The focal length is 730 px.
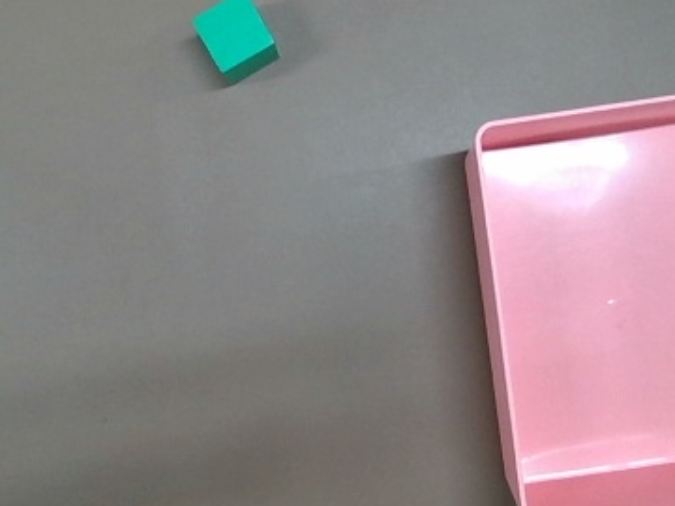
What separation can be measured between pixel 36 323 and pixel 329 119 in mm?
313

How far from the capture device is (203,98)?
62.8cm

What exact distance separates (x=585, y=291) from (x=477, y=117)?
0.178 metres

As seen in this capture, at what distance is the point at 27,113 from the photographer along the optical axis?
0.628m

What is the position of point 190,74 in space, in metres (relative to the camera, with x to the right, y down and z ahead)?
(-0.125, -0.151, 0.627)

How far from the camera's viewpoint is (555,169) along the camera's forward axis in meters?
0.628

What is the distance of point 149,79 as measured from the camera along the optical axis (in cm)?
62.7

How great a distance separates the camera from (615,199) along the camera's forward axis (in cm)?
62.9

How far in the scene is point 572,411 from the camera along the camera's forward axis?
2.084 ft

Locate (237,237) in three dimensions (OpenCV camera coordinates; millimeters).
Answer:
(-87, -13, 632)

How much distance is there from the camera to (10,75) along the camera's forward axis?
2.058ft

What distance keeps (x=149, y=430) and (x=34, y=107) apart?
0.976ft

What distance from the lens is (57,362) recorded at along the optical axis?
636 millimetres

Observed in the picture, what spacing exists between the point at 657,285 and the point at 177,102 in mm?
444

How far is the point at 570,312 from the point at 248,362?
0.938 ft

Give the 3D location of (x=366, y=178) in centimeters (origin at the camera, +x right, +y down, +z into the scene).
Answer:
(2.5, -6.3, 63.0)

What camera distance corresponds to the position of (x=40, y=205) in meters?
0.631

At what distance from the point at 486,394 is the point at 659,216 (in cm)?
21.4
